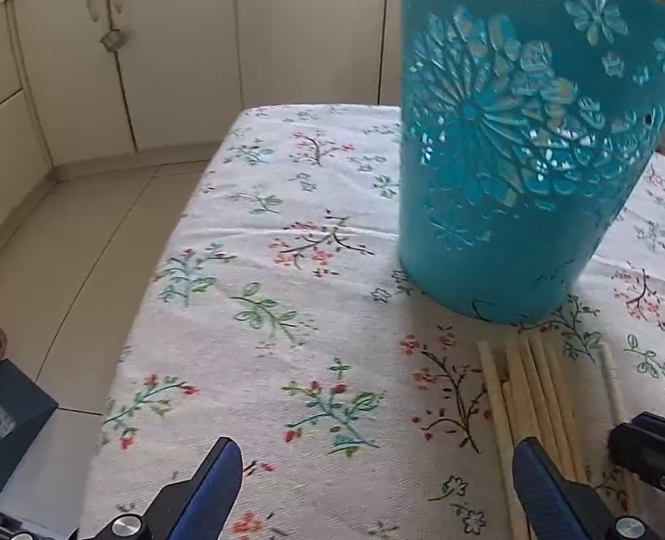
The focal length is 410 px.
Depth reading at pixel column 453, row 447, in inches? 5.5 in
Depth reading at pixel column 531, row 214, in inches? 5.4 in
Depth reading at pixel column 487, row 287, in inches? 6.8 in
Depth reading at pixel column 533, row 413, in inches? 5.7 in
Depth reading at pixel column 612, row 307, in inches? 7.6 in
